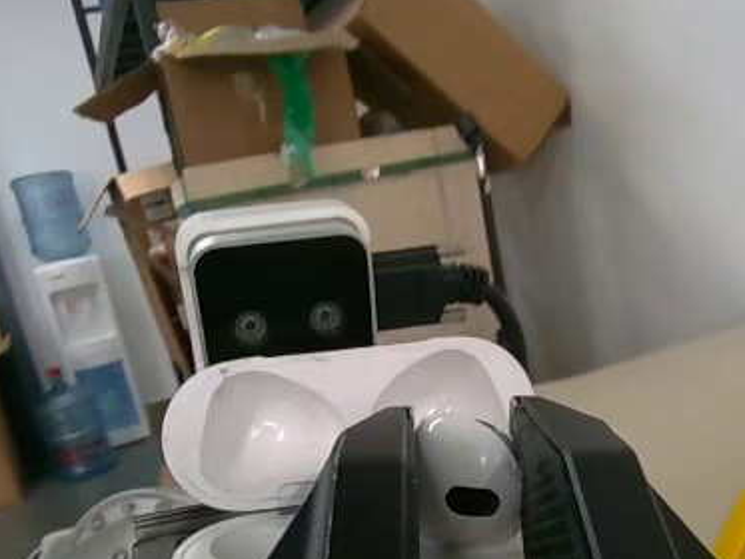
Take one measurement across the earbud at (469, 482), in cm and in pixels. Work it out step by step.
Real size ≈ 1.7 cm
Endpoints: (467, 415), (471, 547)
Size in the image = √((471 - 467)² + (547 - 415)²) = 132 px
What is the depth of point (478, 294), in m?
0.22
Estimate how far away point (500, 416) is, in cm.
11.0
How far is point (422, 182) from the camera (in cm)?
112.9
